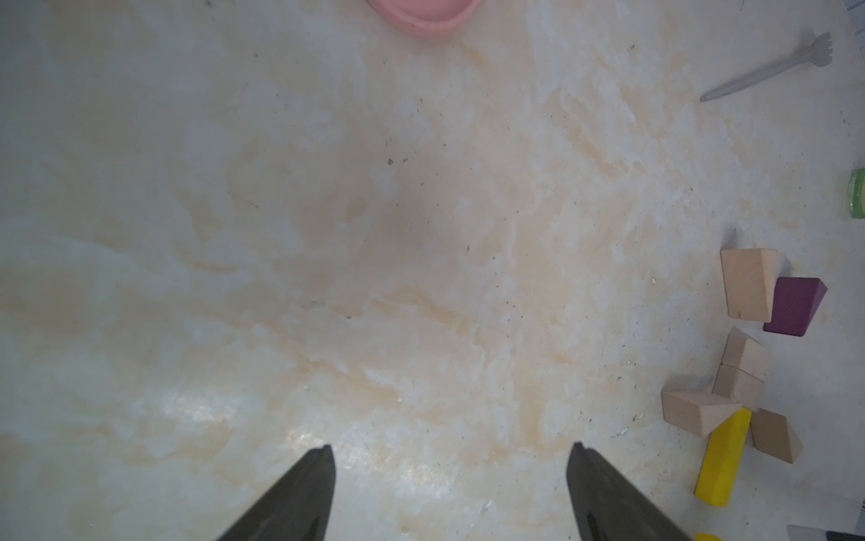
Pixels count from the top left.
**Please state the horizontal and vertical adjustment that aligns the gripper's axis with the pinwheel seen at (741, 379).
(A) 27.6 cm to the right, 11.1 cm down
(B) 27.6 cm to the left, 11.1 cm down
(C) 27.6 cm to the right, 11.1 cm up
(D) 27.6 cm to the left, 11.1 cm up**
A

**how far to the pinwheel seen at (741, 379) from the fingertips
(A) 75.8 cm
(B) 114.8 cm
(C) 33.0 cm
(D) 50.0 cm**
C

